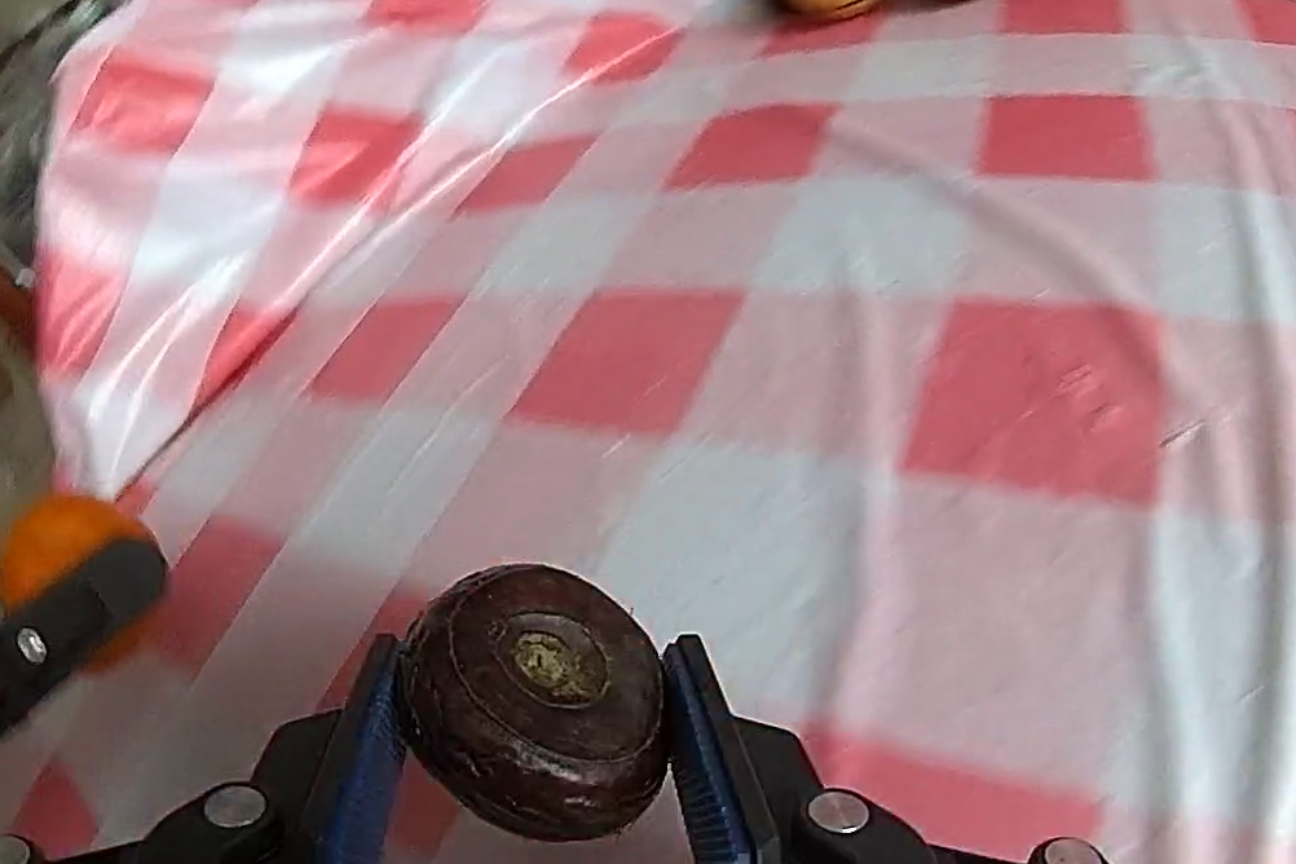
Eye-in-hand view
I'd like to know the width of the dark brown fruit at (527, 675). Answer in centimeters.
I'd say 3.5 cm.
